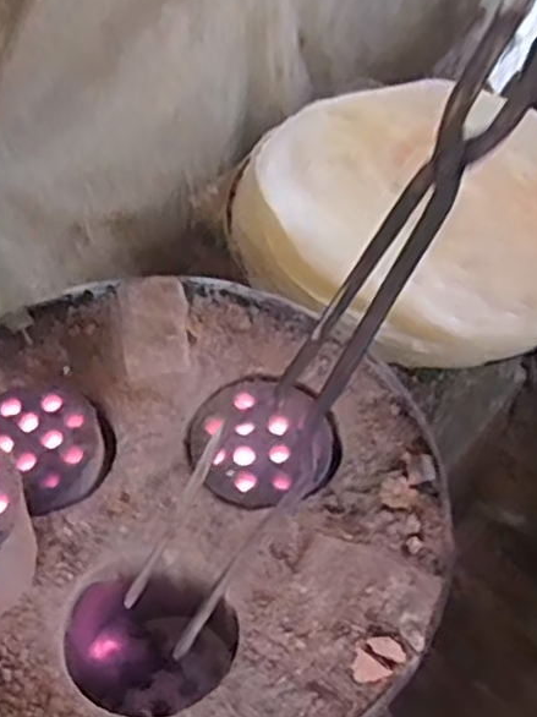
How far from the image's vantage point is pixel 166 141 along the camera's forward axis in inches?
36.32

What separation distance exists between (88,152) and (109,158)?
38mm

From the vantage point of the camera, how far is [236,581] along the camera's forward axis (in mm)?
501

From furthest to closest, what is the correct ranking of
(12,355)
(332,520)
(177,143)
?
(177,143), (12,355), (332,520)

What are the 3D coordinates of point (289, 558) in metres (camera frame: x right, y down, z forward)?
(0.013, 0.127, 0.502)

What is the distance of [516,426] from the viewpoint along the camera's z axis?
1423 millimetres

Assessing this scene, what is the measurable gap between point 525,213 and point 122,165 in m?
0.414

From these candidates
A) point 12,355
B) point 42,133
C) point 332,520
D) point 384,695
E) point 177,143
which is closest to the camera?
point 384,695

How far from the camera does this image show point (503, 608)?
4.333 feet

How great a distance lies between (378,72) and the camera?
122.5 centimetres

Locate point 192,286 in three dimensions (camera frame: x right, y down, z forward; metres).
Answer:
(-0.060, -0.054, 0.625)

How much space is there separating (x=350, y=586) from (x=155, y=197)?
23.84 inches

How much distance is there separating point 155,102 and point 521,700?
100.6 centimetres

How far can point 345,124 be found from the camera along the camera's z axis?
0.915 metres

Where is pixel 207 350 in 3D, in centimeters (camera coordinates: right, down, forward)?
(-4.7, -0.5, 60.5)

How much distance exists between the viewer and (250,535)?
0.520 meters

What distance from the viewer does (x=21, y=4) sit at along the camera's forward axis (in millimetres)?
634

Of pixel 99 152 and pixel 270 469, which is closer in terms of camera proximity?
pixel 270 469

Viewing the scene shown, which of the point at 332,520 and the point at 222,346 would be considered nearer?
the point at 332,520

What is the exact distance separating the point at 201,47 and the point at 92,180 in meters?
0.187

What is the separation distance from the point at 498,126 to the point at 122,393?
1.234 feet

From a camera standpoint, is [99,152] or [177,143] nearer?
[99,152]

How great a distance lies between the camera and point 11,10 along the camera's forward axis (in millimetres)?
629
